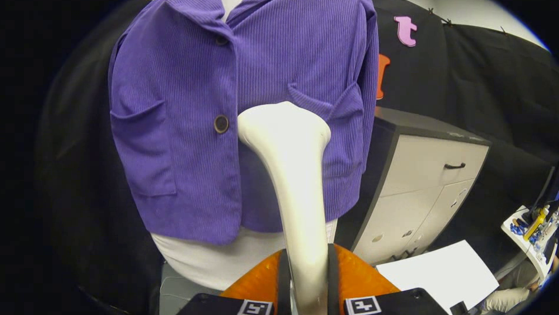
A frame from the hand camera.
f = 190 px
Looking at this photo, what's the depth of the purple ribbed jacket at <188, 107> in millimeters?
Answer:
217
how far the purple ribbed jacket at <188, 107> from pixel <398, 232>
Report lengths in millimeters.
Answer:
620
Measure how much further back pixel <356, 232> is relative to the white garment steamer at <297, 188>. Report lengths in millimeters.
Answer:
256
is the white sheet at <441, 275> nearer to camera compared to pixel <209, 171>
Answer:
no
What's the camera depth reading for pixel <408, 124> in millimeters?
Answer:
304
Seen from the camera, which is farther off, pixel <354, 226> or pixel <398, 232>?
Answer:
pixel <398, 232>
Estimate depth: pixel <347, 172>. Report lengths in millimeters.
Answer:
273
